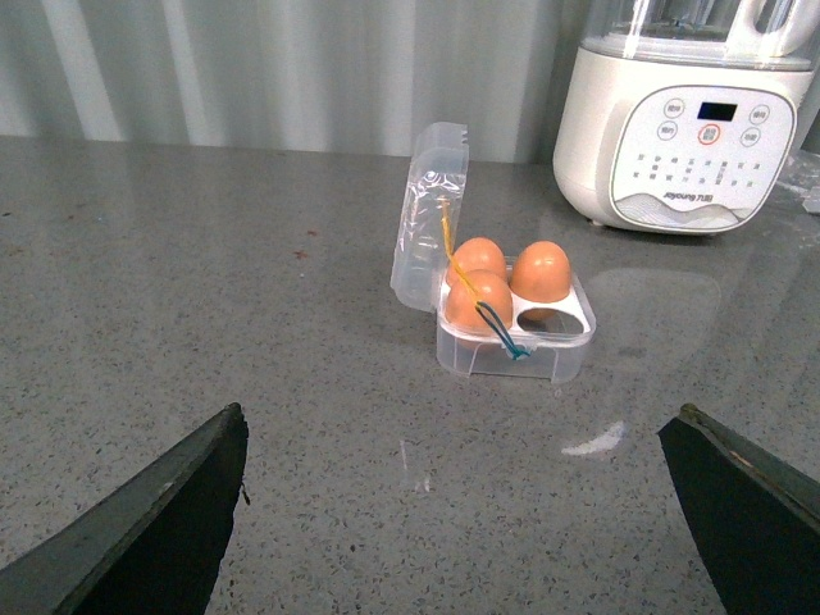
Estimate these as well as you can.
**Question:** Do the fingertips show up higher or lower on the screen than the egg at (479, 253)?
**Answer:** In the photo, the fingertips appear lower than the egg at (479, 253).

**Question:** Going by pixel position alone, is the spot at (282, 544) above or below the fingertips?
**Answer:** The spot at (282, 544) appears below the fingertips in the 2D image.

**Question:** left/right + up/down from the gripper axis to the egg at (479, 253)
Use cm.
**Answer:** To line the gripper up with the egg at (479, 253) in its own frame, it should move 3.9 cm right and 6.8 cm down.

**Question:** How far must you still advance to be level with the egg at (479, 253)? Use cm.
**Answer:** It's 24.4 cm.

